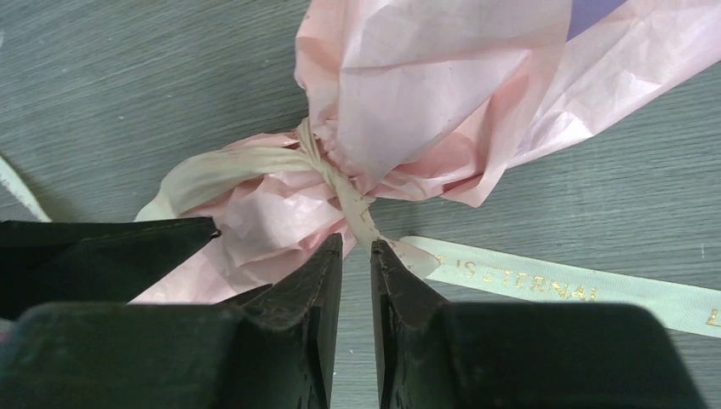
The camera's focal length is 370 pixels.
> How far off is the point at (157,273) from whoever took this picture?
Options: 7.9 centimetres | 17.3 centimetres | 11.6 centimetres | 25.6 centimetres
17.3 centimetres
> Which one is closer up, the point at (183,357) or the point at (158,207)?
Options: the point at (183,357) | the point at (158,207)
the point at (183,357)
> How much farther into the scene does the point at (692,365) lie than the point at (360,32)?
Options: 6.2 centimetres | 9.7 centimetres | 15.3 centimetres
6.2 centimetres
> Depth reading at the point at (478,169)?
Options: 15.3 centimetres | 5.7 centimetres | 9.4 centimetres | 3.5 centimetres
15.3 centimetres
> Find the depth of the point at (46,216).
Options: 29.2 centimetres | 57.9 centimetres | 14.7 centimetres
29.2 centimetres
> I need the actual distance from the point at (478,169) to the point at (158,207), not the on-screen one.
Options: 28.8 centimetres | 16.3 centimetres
16.3 centimetres
